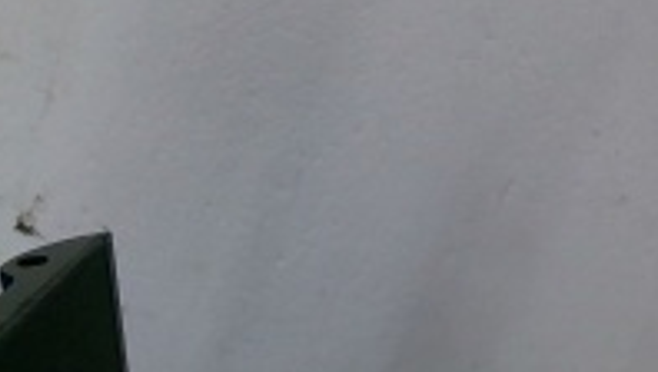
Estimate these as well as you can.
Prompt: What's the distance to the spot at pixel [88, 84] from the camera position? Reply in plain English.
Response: In camera coordinates, the spot at pixel [88, 84] has a depth of 8.8 inches.

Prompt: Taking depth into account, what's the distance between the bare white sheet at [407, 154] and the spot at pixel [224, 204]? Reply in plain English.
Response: The 3D distance between the bare white sheet at [407, 154] and the spot at pixel [224, 204] comes to 2.2 inches.

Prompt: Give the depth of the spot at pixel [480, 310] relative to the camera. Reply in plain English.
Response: Seen from the camera, the spot at pixel [480, 310] lies at a depth of 8.1 inches.

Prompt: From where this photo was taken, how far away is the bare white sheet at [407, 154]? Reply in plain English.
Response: The depth of the bare white sheet at [407, 154] is 8.3 inches.

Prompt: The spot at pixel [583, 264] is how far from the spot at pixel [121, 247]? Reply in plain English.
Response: The real-world distance between the spot at pixel [121, 247] and the spot at pixel [583, 264] is approximately 5.4 inches.

